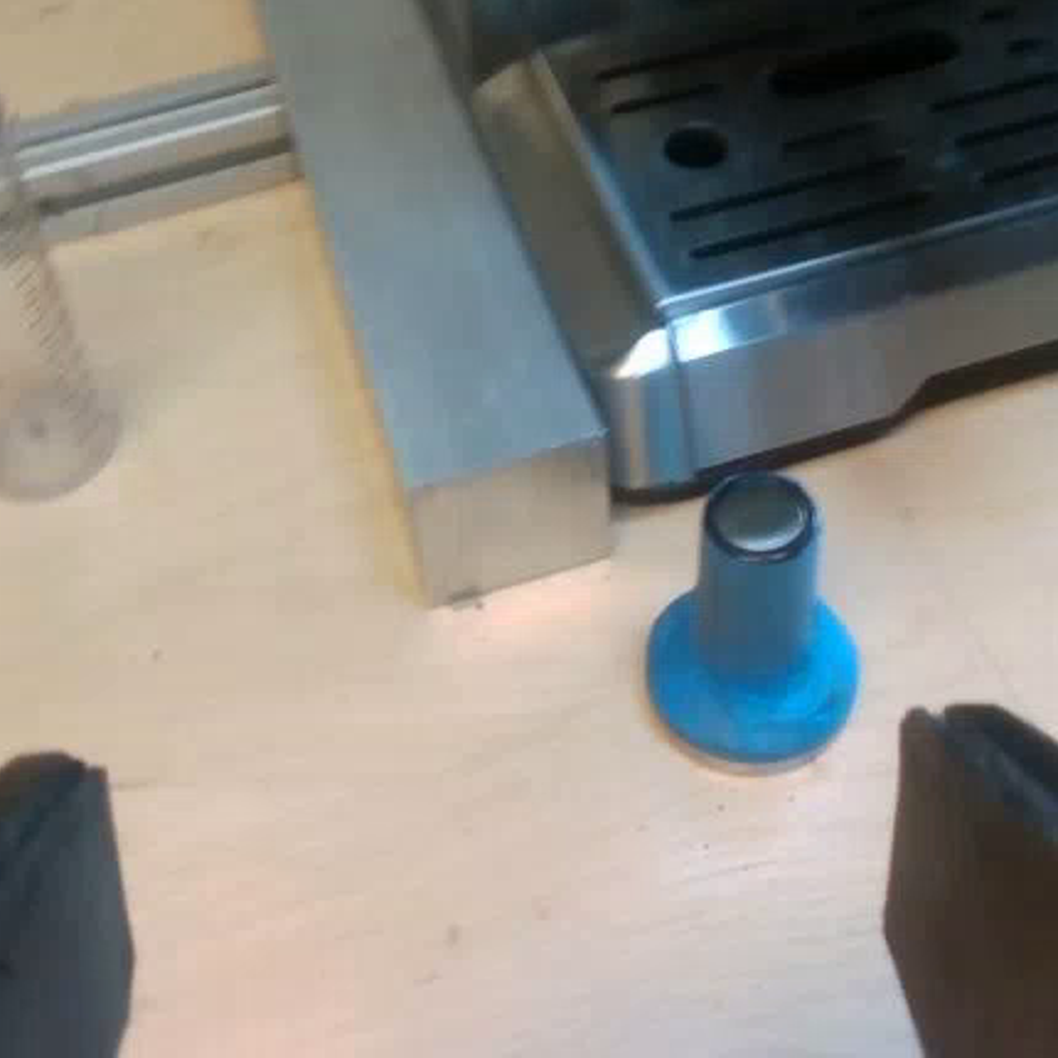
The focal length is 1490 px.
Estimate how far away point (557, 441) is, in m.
0.358
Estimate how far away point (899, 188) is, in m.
0.385
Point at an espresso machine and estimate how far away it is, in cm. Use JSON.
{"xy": [926, 148], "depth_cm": 39.3}
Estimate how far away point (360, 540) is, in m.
0.408
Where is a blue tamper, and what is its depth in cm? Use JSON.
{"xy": [754, 628], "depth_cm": 32.6}
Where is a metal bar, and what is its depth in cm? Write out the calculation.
Location: (434, 296)
Endpoints: (326, 244), (498, 194)
Size in pixels = √((498 - 326)² + (244 - 194)²) = 179 px
True size ≈ 4.9 cm
Distance from the camera = focal length · true size / size in pixels = 1490 · 4.9 / 179 = 40.8 cm
